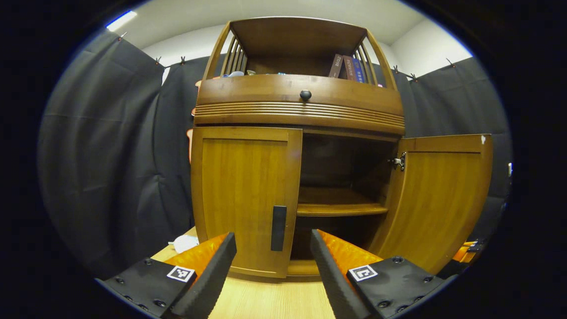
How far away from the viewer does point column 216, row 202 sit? 14.4 inches.
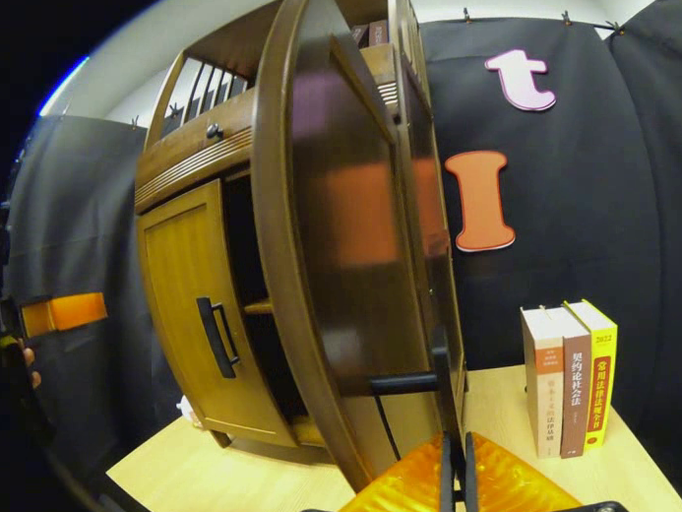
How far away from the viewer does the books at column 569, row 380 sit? 13.6 inches.
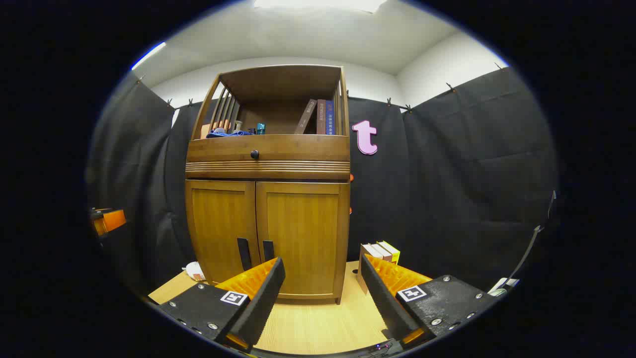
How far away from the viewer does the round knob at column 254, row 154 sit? 17.3 inches.
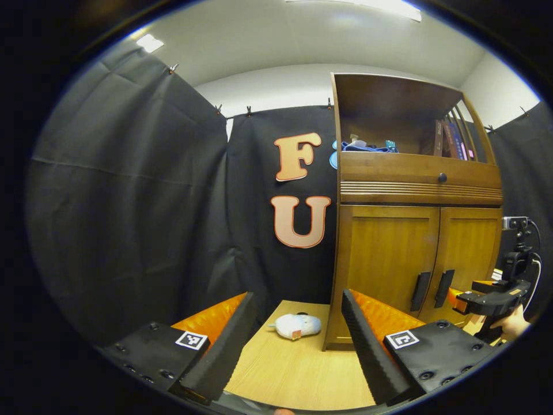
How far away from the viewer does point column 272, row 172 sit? 42.4 inches.
